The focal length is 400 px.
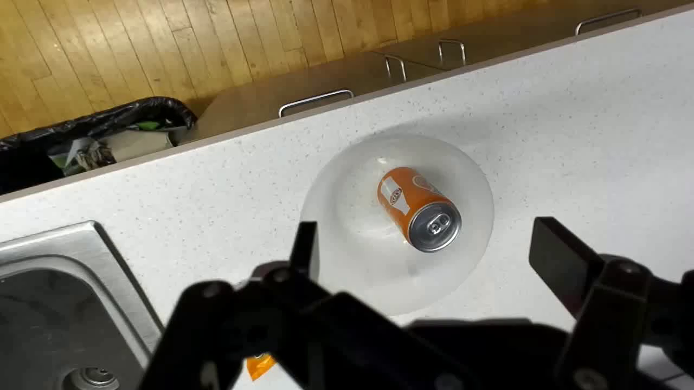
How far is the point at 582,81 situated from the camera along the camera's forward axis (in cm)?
46.0

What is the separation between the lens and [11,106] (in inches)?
44.39

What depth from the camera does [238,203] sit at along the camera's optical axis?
0.44 metres

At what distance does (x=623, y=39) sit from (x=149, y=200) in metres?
0.55

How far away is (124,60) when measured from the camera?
44.57 inches

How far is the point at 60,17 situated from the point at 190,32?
1.076ft

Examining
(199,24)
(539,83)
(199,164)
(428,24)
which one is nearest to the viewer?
(199,164)

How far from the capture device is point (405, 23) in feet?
4.01

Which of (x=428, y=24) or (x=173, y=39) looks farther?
(x=428, y=24)

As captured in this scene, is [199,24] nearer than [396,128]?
No

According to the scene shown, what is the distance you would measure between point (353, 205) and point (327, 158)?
6.7cm

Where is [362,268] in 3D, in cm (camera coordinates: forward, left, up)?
(47.0, -1.4, -9.3)

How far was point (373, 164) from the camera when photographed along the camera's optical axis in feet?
1.48

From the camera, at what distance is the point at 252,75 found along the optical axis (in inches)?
47.35

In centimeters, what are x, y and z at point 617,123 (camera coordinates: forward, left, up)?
(49.0, -33.0, 8.3)

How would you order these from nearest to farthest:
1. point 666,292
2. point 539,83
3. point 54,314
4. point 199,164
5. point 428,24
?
point 666,292 → point 199,164 → point 539,83 → point 54,314 → point 428,24

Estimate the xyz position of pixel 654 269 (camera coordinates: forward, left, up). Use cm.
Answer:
(60.5, -46.4, -12.1)

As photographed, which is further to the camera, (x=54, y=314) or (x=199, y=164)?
(x=54, y=314)

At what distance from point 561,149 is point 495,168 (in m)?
0.09

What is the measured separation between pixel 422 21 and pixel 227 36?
591 millimetres

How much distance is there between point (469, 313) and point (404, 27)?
952mm

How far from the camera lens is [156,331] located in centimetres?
48.1

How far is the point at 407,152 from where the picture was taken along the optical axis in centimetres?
45.0
